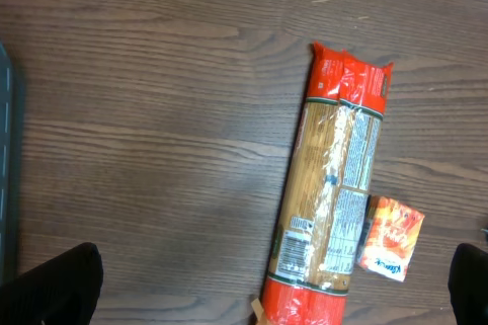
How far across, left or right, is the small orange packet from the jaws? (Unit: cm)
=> Right 12.5 centimeters.
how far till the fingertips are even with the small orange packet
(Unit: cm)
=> 19.5 centimeters.
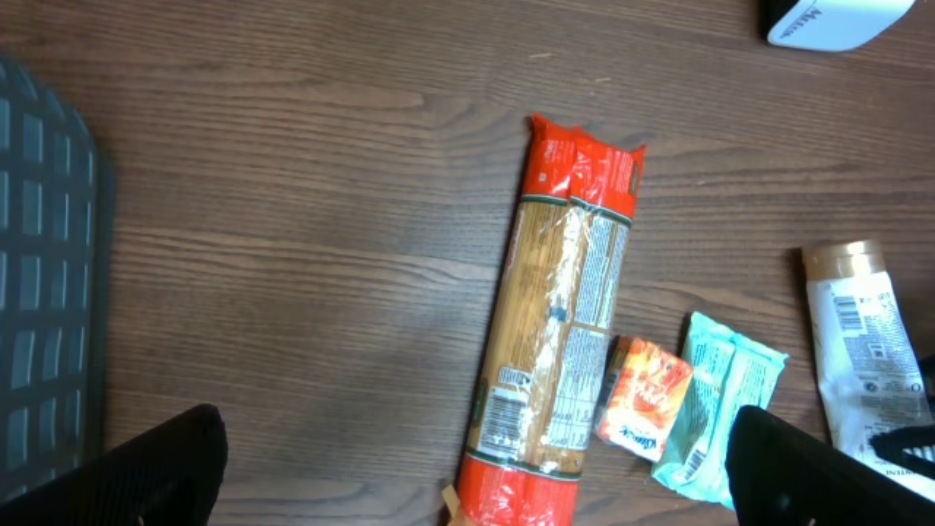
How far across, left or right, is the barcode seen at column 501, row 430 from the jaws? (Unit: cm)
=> Right 2.1 centimeters.
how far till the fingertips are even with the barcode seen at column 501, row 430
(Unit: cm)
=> 16.4 centimeters.
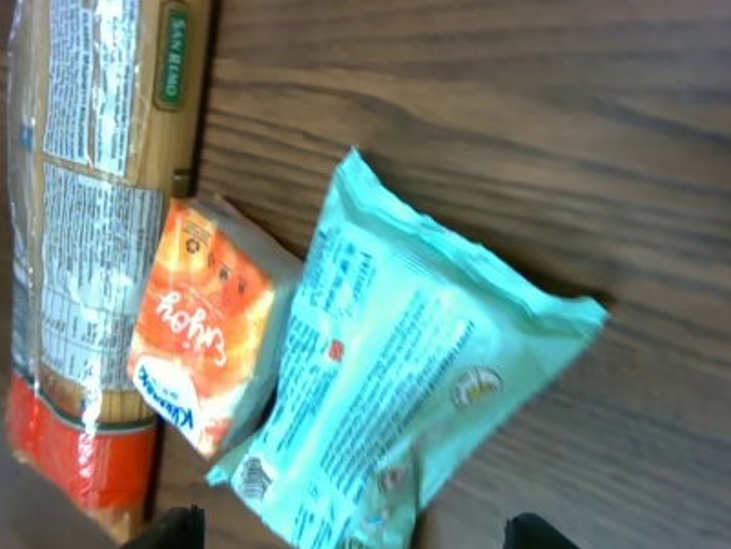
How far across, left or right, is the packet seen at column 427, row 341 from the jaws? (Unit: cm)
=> Right 1.8 centimeters.
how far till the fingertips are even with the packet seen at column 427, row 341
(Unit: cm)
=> 6.4 centimeters.
